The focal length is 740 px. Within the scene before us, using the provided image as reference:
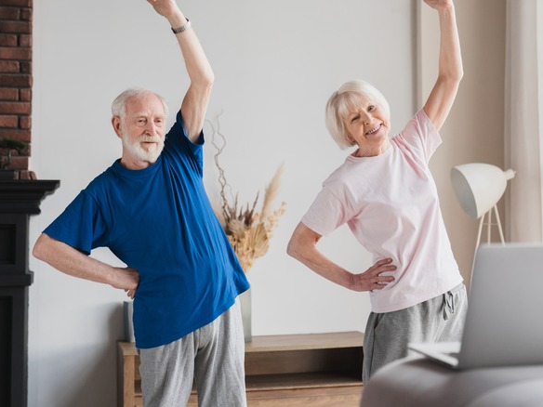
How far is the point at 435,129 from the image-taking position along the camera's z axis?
7.45 ft

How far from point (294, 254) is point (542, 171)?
71.5 inches

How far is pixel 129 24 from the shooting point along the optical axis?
4.01m

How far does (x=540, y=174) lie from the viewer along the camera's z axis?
364cm

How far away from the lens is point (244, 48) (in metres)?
4.13

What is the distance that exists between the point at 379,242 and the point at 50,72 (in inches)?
96.7

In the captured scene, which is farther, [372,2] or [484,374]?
[372,2]

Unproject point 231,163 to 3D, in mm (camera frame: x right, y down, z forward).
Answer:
(-221, -222, 4067)

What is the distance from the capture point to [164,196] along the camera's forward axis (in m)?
2.23

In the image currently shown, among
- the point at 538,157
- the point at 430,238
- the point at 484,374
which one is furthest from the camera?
the point at 538,157

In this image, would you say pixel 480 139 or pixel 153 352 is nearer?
pixel 153 352

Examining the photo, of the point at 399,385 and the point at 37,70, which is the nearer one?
the point at 399,385

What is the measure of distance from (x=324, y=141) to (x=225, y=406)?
2215mm

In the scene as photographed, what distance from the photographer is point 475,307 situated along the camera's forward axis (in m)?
1.06

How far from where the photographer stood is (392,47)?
4291 mm

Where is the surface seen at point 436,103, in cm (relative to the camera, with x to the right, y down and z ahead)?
(51, -31, 228)

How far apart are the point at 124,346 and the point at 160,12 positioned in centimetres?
193

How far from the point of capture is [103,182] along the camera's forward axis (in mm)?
2257

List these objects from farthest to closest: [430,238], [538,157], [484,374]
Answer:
[538,157]
[430,238]
[484,374]

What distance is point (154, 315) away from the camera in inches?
86.7

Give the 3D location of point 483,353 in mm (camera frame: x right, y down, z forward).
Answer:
(312, 221, 1076)

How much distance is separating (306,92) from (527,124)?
122cm

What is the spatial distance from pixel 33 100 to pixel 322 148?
156 centimetres
